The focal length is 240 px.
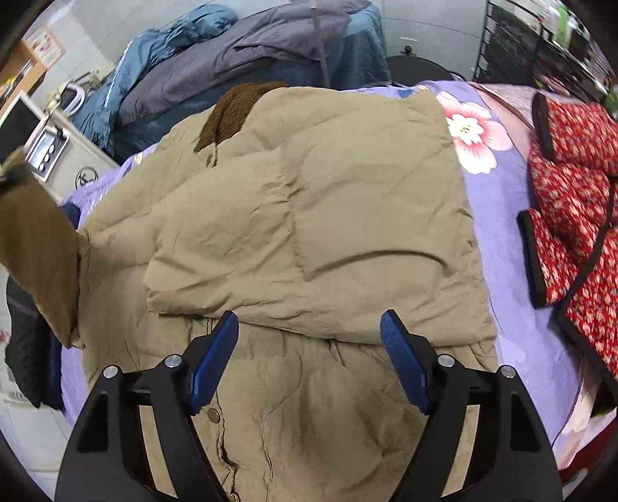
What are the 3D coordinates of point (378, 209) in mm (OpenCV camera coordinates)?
(51, -28, 168)

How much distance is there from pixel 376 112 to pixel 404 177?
3.05 inches

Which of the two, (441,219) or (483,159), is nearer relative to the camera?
(441,219)

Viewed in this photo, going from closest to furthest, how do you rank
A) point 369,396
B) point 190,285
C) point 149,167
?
point 369,396 < point 190,285 < point 149,167

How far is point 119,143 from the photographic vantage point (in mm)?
966

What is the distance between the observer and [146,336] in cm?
21.3

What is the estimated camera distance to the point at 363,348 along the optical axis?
17.9 cm

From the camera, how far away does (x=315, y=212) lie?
179 mm

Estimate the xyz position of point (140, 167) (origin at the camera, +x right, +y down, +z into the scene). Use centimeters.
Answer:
(-29.8, -14.0, 32.0)

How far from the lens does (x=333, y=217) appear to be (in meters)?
0.174

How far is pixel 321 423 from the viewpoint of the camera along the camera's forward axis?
156 mm

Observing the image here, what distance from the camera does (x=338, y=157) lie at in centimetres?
18.5

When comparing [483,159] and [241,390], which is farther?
[483,159]

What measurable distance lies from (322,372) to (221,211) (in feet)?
0.531

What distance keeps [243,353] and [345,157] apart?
0.633 ft

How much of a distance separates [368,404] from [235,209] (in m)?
0.197

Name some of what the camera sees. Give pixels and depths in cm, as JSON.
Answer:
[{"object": "tan padded coat", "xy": [309, 216], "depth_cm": 18.0}, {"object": "purple floral bedspread", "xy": [498, 247], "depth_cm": 19.9}]

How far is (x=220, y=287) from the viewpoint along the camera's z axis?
0.194 meters
